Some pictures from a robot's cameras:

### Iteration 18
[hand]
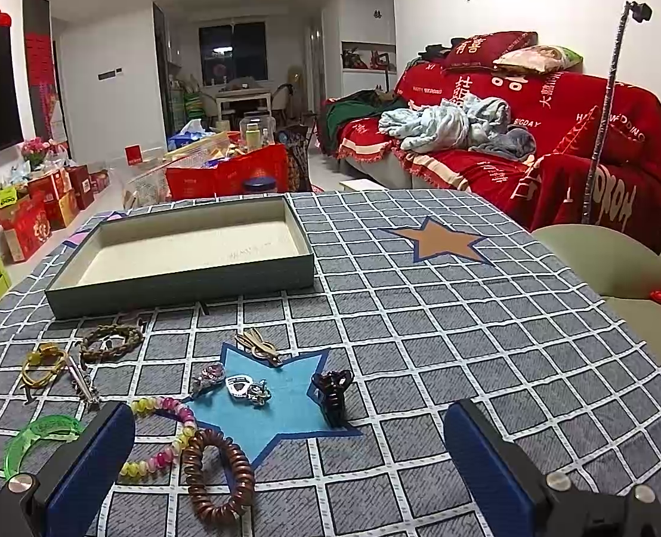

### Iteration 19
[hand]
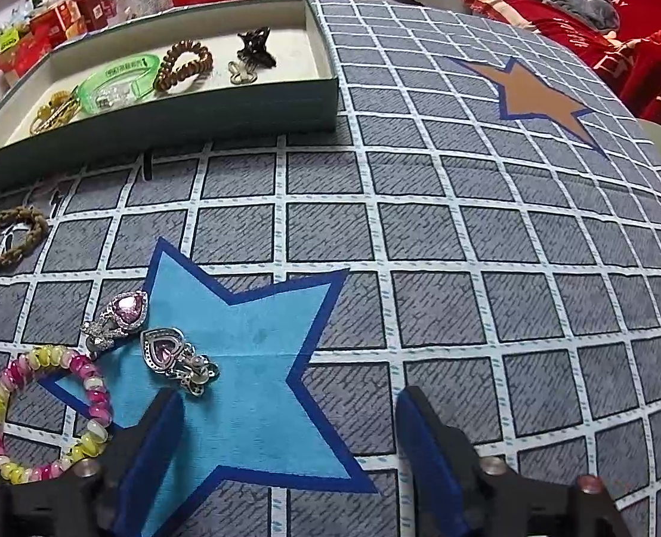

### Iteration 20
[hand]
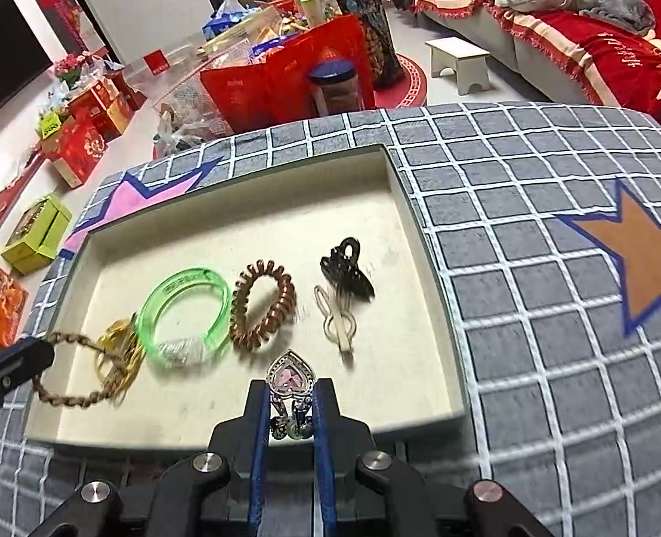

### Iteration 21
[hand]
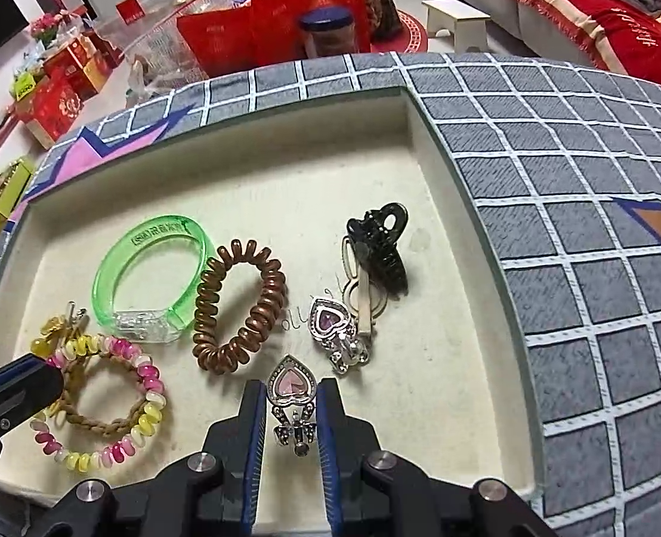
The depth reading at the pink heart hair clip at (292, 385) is 13cm.
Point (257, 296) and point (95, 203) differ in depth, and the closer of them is point (257, 296).
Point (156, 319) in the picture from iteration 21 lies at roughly 16cm from the camera.
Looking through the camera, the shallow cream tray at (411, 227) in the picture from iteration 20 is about 24cm away.
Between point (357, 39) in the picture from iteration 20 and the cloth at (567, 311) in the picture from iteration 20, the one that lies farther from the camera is point (357, 39) in the picture from iteration 20.
